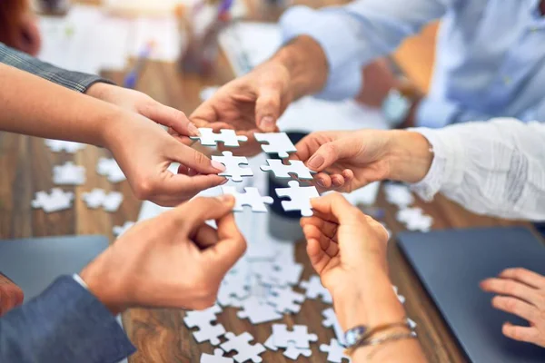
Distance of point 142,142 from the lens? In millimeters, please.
720
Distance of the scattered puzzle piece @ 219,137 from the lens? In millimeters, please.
775
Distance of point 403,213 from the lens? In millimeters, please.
959
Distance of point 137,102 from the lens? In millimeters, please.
786
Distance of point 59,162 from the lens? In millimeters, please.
948
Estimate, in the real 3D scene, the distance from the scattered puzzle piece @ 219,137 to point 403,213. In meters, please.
0.280
